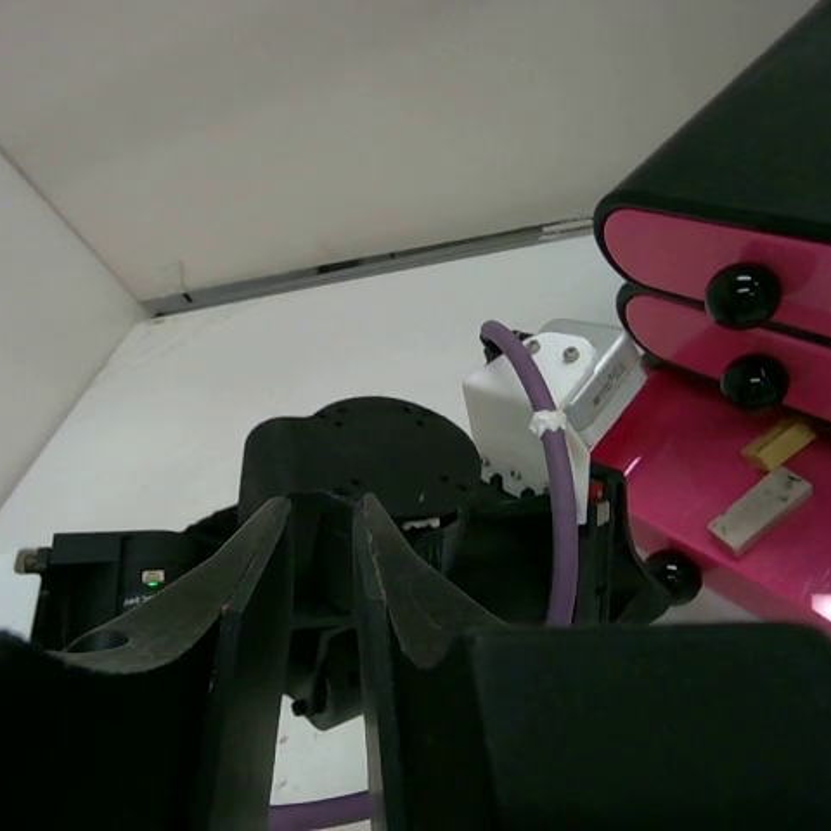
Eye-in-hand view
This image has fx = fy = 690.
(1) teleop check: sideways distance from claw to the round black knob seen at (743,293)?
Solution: 0.181 m right
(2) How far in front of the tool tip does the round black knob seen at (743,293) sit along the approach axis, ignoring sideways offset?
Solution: 0.154 m
